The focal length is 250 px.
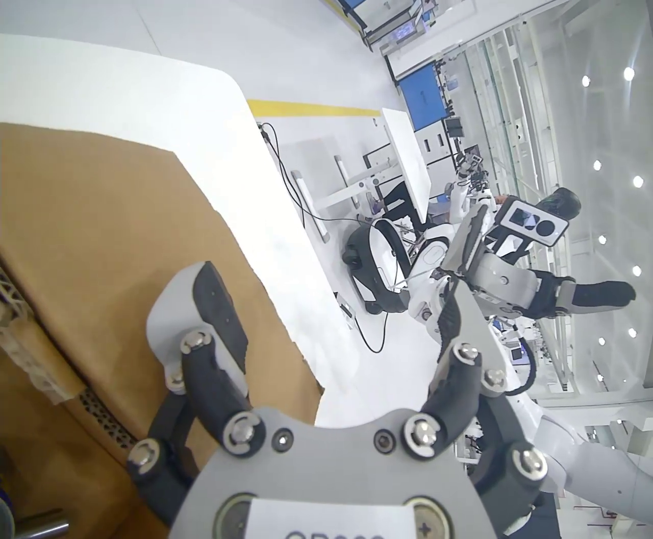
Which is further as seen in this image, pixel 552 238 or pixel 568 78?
pixel 568 78

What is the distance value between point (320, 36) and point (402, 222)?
7.163ft

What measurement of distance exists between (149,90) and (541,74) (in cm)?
655.3

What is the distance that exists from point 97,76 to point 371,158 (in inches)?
111.48

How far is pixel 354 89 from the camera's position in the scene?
296.7cm

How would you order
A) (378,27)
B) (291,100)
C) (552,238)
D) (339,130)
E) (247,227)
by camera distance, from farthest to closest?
1. (378,27)
2. (339,130)
3. (291,100)
4. (247,227)
5. (552,238)

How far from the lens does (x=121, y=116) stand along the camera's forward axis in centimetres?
23.8

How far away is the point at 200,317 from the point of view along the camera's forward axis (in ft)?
0.29

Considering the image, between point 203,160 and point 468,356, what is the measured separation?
0.36 metres

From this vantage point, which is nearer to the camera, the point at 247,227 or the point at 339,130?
the point at 247,227

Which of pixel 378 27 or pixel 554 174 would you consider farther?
pixel 554 174

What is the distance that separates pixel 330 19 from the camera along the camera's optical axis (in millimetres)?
2778

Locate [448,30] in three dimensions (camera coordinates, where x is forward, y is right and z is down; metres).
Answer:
(4.160, 2.125, -4.423)

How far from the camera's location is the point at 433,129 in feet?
7.88

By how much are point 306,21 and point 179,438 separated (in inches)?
129.48

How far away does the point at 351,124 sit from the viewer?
2648 mm

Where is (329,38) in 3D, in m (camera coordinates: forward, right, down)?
(2.639, -0.044, -2.641)

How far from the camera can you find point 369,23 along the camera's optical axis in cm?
368.2

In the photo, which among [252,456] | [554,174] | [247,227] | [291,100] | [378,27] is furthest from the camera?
[554,174]

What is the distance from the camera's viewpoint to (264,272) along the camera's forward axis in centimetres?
36.5

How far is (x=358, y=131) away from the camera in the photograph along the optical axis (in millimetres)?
2773

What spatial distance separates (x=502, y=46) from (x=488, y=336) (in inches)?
268.58

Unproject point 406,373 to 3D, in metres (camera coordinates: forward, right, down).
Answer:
(2.179, 0.670, 0.937)
